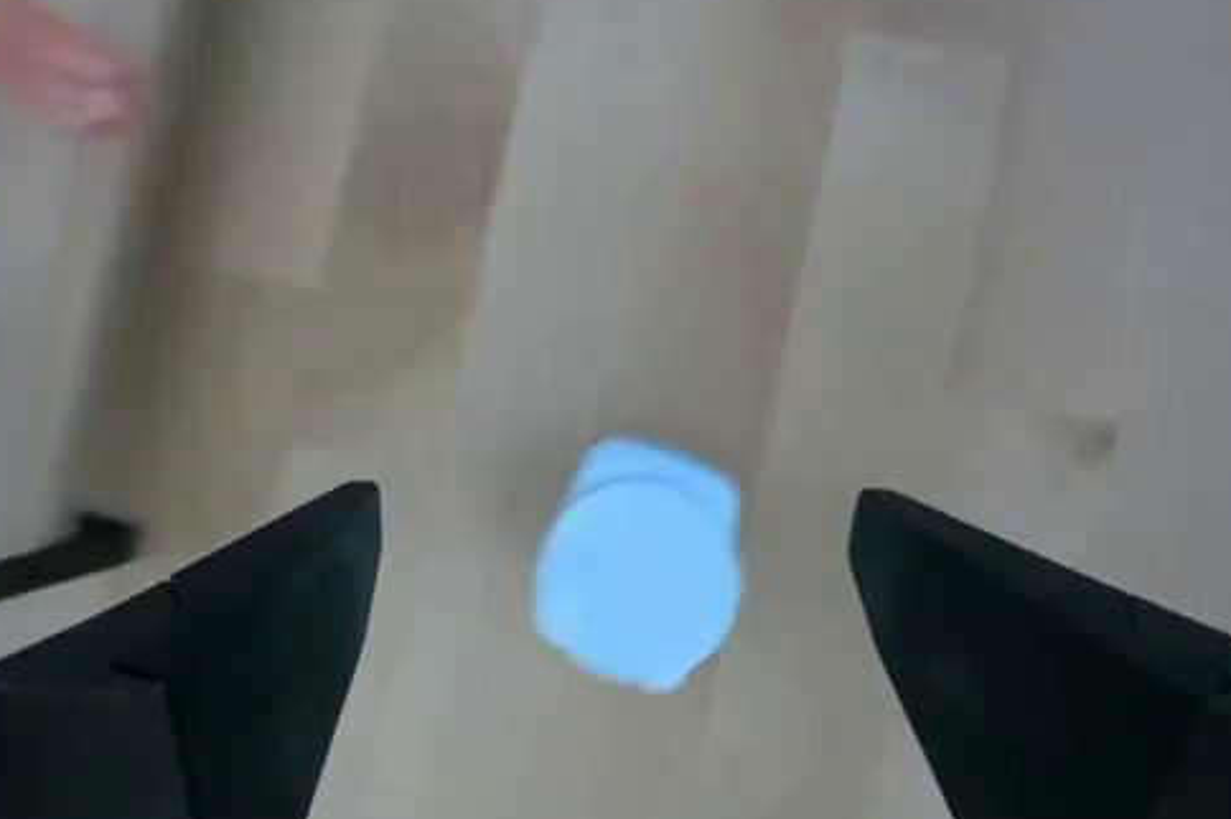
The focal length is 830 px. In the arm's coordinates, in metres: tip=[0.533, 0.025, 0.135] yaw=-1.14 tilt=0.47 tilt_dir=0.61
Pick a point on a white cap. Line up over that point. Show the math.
White cap: at (642, 565)
Where the gripper would land: (621, 516)
Gap right in the image ≈ 0.003 m
Gap up in the image ≈ -0.009 m
Image right, in the arm's axes = (cos(yaw), sin(yaw)) = (cos(-1.14), sin(-1.14)) = (0.418, -0.909)
Image up, in the arm's axes = (-sin(yaw), cos(yaw)) = (0.909, 0.418)
Move = gap right × image right + gap up × image up = 0.003 × (0.418, -0.909) + (-0.009) × (0.909, 0.418) = (-0.007, -0.006) m
Target = tip + move = (0.533, 0.025) + (-0.007, -0.006) = (0.526, 0.019) m
Distance to move = √((-0.007)² + (-0.006)²) = 0.009 m
Already lined up (within 0.02 m)? 0.009 < 0.02, so yes
